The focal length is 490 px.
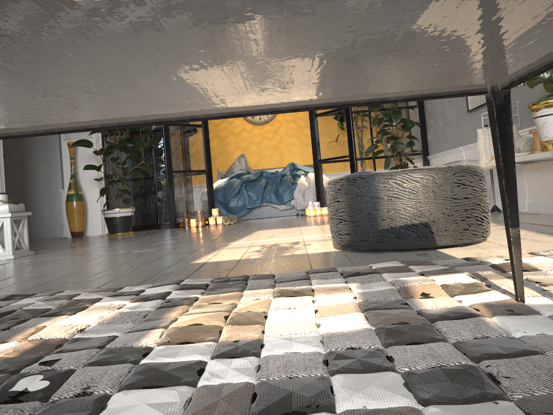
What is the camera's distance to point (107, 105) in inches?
32.9

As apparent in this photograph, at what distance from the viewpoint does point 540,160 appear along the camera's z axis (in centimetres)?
305

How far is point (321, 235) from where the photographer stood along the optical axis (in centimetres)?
314

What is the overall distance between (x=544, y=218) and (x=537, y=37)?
2655 millimetres

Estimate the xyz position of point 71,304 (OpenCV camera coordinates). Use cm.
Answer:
(-58, 27, 140)

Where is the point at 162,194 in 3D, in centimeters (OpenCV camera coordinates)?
(-140, -16, 603)

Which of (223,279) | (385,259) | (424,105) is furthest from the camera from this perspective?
(424,105)

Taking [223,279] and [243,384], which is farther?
[223,279]

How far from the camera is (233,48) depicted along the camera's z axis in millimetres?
577

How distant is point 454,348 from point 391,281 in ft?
1.81

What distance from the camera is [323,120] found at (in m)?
5.81

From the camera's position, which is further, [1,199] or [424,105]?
[424,105]

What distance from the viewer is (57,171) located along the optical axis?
20.6ft

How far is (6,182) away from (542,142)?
6145mm

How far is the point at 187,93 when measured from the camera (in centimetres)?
80

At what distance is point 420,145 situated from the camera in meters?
5.93

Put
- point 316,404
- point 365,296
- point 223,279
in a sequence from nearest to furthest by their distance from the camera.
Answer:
1. point 316,404
2. point 365,296
3. point 223,279

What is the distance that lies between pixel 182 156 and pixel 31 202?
2.20m

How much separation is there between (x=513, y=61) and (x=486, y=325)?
450 millimetres

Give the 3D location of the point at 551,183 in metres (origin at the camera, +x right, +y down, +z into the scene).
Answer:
(1.81, -0.16, 3.23)

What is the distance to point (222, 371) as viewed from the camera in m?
0.76

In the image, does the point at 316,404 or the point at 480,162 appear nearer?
the point at 316,404

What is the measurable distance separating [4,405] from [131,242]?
3.48 metres
